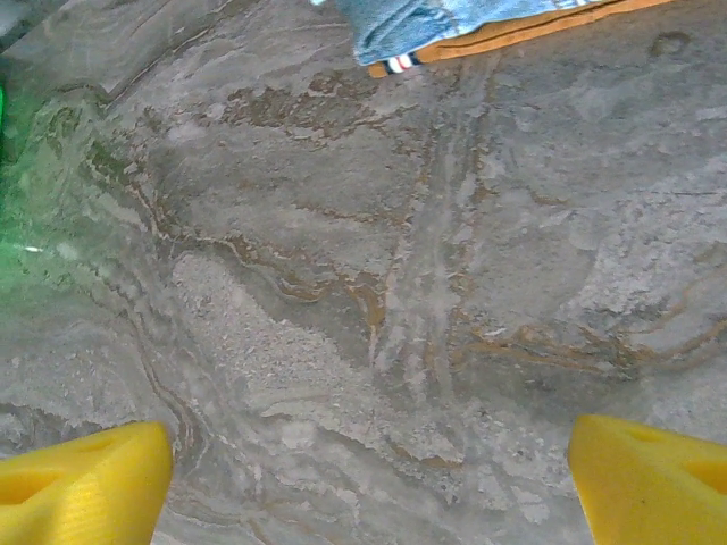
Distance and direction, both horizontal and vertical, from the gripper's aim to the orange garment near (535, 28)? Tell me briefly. Translate 3.1 in to the right and 3.4 in up.
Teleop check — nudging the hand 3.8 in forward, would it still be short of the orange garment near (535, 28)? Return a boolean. true
